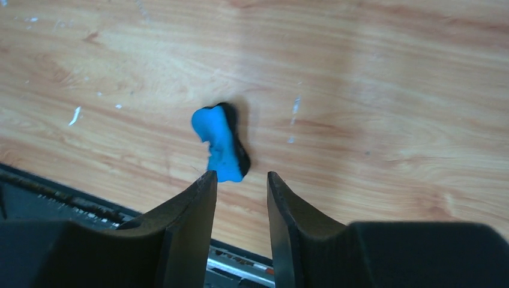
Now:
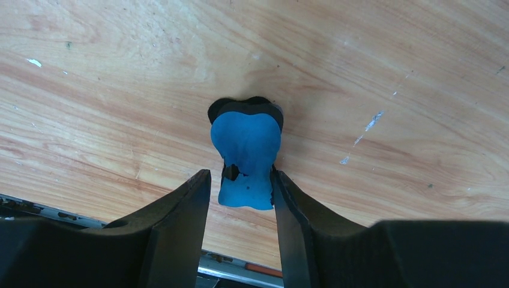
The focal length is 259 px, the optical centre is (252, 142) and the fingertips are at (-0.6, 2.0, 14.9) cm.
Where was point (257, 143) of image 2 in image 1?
[219, 127]
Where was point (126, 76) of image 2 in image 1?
[157, 105]
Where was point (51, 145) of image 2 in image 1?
[125, 156]
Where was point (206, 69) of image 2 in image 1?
[192, 92]
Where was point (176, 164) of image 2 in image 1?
[189, 160]
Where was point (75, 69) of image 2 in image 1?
[134, 106]
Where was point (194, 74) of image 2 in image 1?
[187, 96]
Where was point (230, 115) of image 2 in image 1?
[200, 112]
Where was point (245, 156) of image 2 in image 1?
[214, 138]
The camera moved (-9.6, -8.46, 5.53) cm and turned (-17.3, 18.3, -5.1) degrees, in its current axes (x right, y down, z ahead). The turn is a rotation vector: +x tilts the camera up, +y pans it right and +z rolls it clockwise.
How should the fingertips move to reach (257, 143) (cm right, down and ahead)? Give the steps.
Match in image 1: (219, 127)
Lens distortion: small
With the camera's turn undone = (219, 127) rotated by (17.3, -18.3, 5.1) degrees = (127, 30)
Parallax in x = 127 − 257 = -130 px
Pixels from centre = 127 − 252 = -125 px
Depth = (focal length × move right − pixels from centre × move ahead) / parallax = (259 × (-9.6) − (-125) × 5.53) / (-130) = (-2486.4 − (-691.25)) / (-130) = -1795.15 / (-130) = 13.8 cm
Right of the camera = (x − centre x) × depth / focal length = (257 − 252) × 13.8 / 259 = 0.3 cm
Down from the camera = (y − centre y) × depth / focal length = (143 − 142) × 13.8 / 259 = 0.1 cm
From the fingertips = (right, down, depth) − fingertips = (0.3, 0.1, 13.8) − (-0.6, 2.0, 14.9) = (0.9, -1.9, -1.1) cm
Between the fingers? no
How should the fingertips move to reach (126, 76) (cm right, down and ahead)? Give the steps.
Match in image 1: (157, 105)
Lens distortion: small
With the camera's turn undone = (157, 105) rotated by (17.3, -18.3, 5.1) degrees = (36, -16)
Parallax in y = -16 − 76 = -92 px
Pixels from centre = -16 − 142 = -158 px
Depth = (focal length × move down − pixels from centre × move ahead) / parallax = (259 × (-8.46) − (-158) × 5.53) / (-92) = (-2191.14 − (-873.74)) / (-92) = -1317.4 / (-92) = 14.3 cm
Right of the camera = (x − centre x) × depth / focal length = (126 − 252) × 14.3 / 259 = -7.0 cm
Down from the camera = (y − centre y) × depth / focal length = (76 − 142) × 14.3 / 259 = -3.6 cm
From the fingertips = (right, down, depth) − fingertips = (-7.0, -3.6, 14.3) − (-0.6, 2.0, 14.9) = (-6.4, -5.6, -0.6) cm
Between the fingers? no
